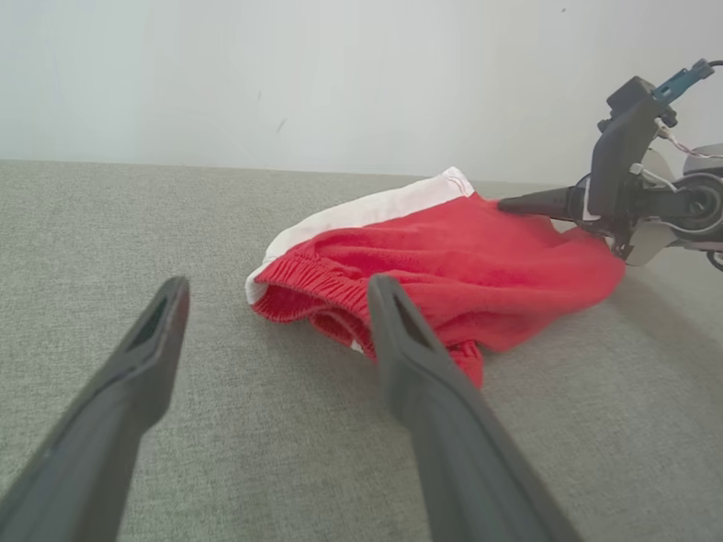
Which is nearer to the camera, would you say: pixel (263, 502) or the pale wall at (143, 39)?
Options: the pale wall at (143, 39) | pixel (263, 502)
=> pixel (263, 502)
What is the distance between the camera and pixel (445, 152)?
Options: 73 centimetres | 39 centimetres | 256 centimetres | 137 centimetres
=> 73 centimetres
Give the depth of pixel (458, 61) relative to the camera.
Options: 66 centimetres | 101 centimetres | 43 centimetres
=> 66 centimetres
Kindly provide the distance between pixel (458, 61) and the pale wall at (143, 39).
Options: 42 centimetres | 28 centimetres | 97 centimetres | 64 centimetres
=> 42 centimetres
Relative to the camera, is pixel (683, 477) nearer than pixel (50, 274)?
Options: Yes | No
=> No
